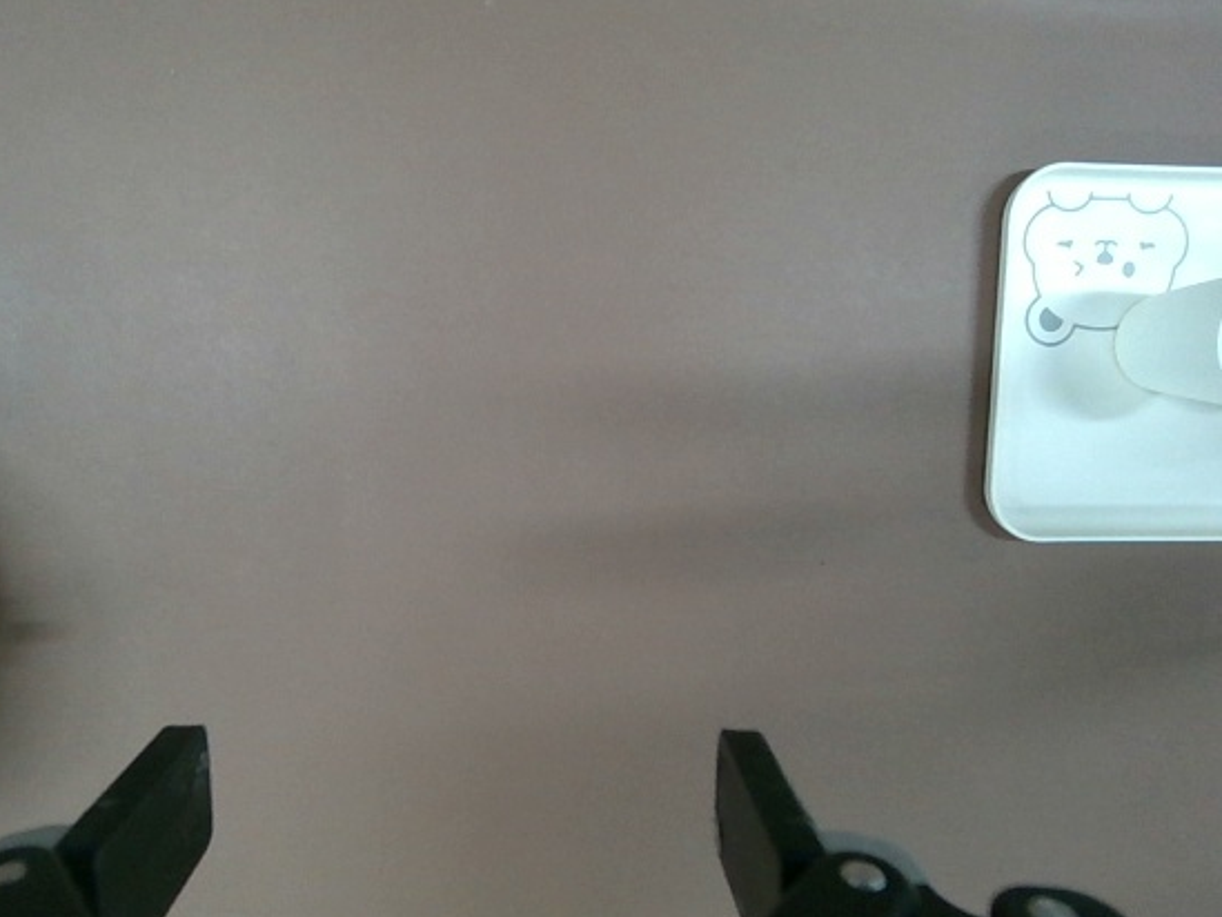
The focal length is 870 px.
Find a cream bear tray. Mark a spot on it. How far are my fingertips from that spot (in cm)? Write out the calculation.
Where the fingertips would meet: at (462, 776), depth ≈ 16.4 cm
Cream bear tray: at (1105, 408), depth ≈ 51.7 cm
Ahead = object depth - fingertip depth = 51.7 - 16.4 = 35.3 cm
Right of the fingertips ≈ 36.6 cm
Down from the fingertips ≈ -8.8 cm
Total distance = √(ahead² + right² + down²) = √(35.3² + 36.6² + (-8.8)²) = 51.6 cm
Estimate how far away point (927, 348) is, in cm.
50.8
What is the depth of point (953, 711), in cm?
53.3
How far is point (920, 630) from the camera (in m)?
0.53
